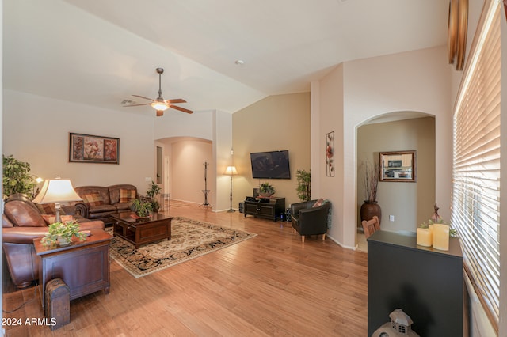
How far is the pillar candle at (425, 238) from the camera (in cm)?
150.5
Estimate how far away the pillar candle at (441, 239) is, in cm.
142.9
